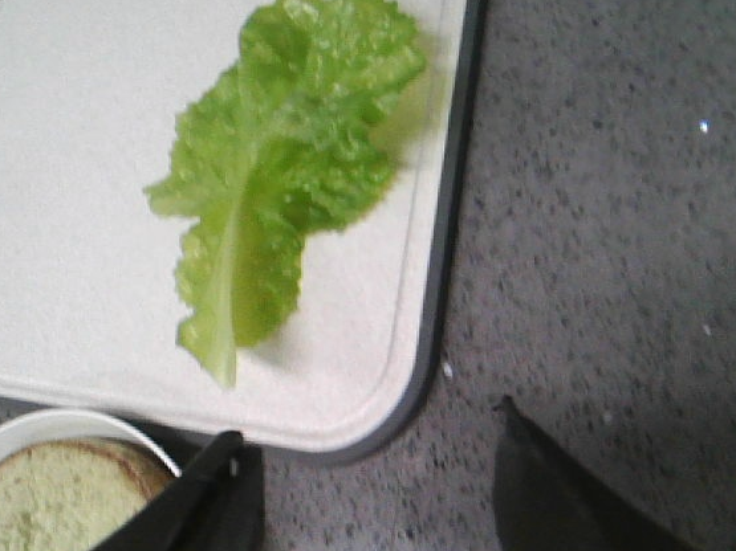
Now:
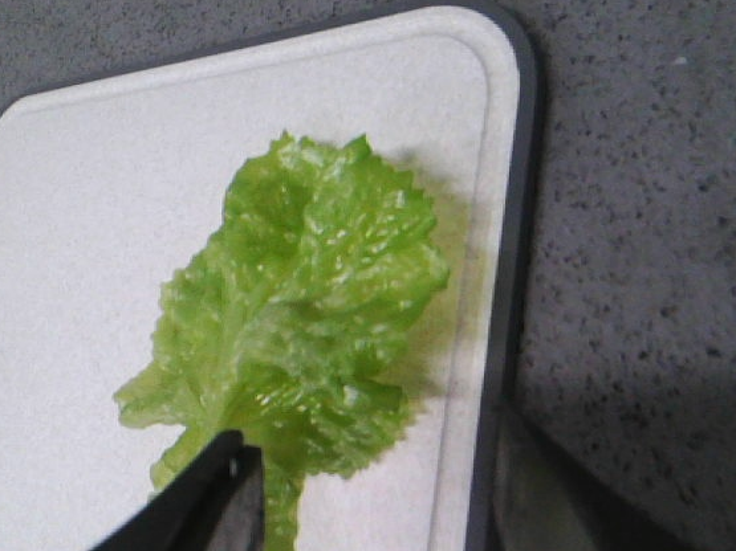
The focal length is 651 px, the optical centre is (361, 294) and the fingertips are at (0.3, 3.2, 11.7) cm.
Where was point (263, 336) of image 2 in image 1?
[283, 117]
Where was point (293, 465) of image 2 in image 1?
[300, 227]
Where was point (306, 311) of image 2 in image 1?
[315, 102]
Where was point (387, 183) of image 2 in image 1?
[378, 9]
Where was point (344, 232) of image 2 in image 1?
[344, 46]
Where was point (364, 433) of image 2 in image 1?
[354, 196]
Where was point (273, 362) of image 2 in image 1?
[291, 133]
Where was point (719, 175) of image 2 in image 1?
[605, 14]
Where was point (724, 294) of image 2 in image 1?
[606, 88]
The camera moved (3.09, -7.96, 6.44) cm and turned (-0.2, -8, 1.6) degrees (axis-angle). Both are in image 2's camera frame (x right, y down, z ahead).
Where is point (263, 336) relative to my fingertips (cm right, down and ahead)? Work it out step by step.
Same point in image 1: (283, 117)
Lens distortion: small
With the camera's turn undone = (283, 117) rotated by (0.2, 8, -1.6) degrees = (369, 117)
Disparity in y = 117 - 336 = -219 px
Pixels from centre = 117 - 294 = -177 px
Depth = (focal length * move down - pixels from centre * move ahead) / disparity = (651 * (-7.96) - (-177) * 6.44) / (-219) = (-5181.96 - (-1139.88)) / (-219) = -4042.08 / (-219) = 18.5 cm
Right of the camera = (x - centre x) * depth / focal length = (263 - 361) * 18.5 / 651 = -2.8 cm
Down from the camera = (y - centre y) * depth / focal length = (336 - 294) * 18.5 / 651 = 1.2 cm
From the fingertips = (right, down, depth) - fingertips = (-2.8, 1.2, 18.5) - (0.3, 3.2, 11.7) = (-3.1, -2.0, 6.8) cm
Between the fingers? no
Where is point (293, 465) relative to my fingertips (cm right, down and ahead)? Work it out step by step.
Same point in image 1: (300, 227)
Lens distortion: small
With the camera's turn undone = (300, 227) rotated by (0.2, 8, -1.6) degrees = (389, 225)
Disparity in y = 225 - 465 = -240 px
Pixels from centre = 225 - 294 = -69 px
Depth = (focal length * move down - pixels from centre * move ahead) / disparity = (651 * (-7.96) - (-69) * 6.44) / (-240) = (-5181.96 - (-444.36)) / (-240) = -4737.6 / (-240) = 19.7 cm
Right of the camera = (x - centre x) * depth / focal length = (293 - 361) * 19.7 / 651 = -2.1 cm
Down from the camera = (y - centre y) * depth / focal length = (465 - 294) * 19.7 / 651 = 5.2 cm
From the fingertips = (right, down, depth) - fingertips = (-2.1, 5.2, 19.7) - (0.3, 3.2, 11.7) = (-2.4, 2.0, 8.0) cm
Between the fingers? no
